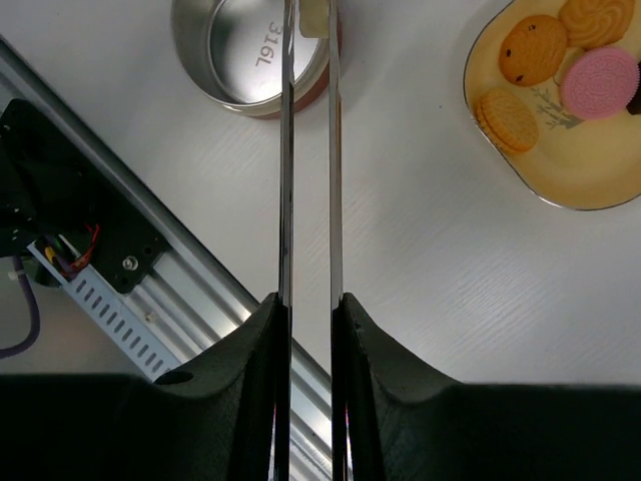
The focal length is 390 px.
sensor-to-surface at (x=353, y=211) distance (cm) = 31.5
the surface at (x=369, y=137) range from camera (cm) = 30.3
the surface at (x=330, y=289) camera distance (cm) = 31.9
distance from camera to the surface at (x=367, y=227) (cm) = 31.5
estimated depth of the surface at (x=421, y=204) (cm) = 30.3
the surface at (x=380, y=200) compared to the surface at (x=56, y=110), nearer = surface at (x=380, y=200)
